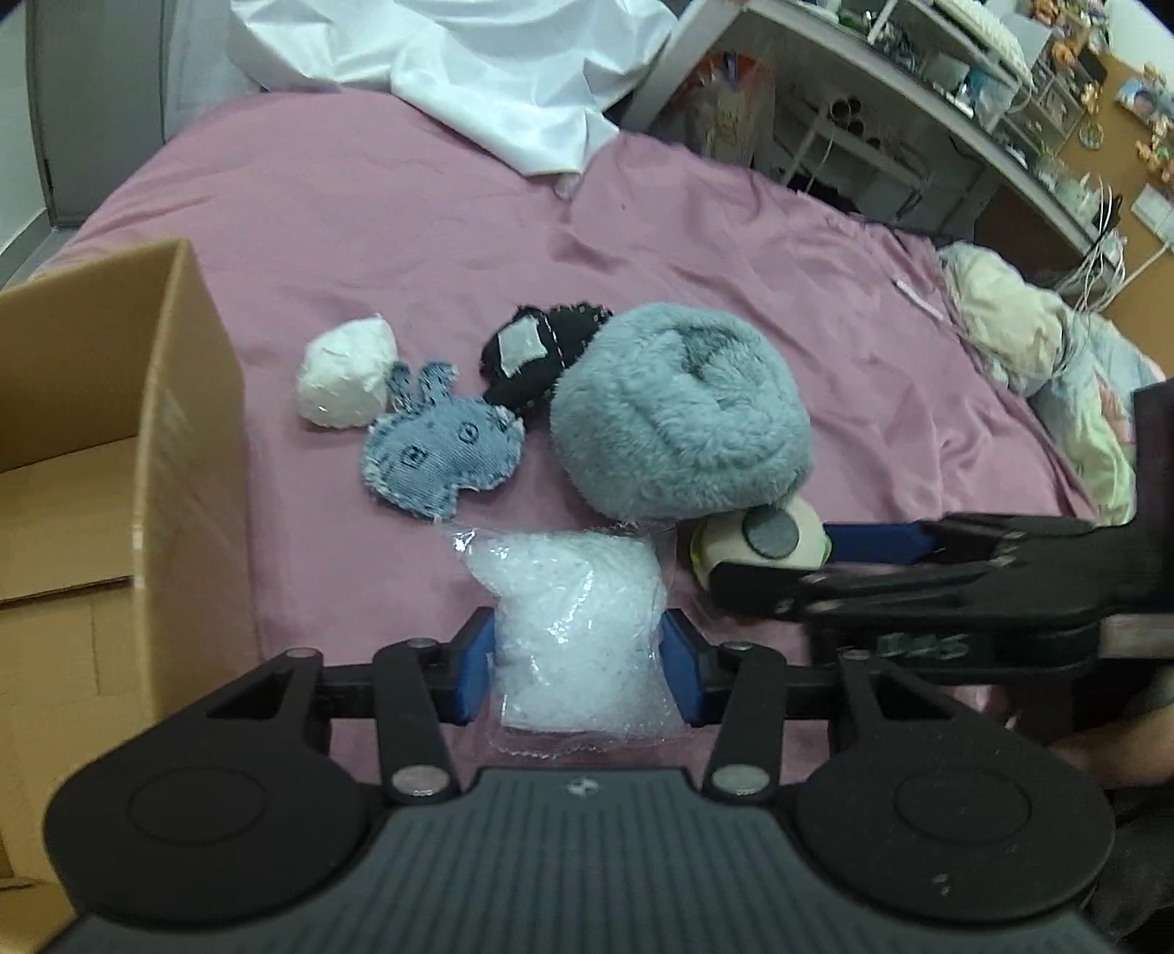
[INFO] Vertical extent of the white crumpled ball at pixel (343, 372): 27 mm.
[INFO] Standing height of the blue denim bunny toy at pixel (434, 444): 19 mm.
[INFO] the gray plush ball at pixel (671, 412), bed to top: 82 mm.
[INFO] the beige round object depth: 205 mm.
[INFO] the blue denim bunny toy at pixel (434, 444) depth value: 208 mm.
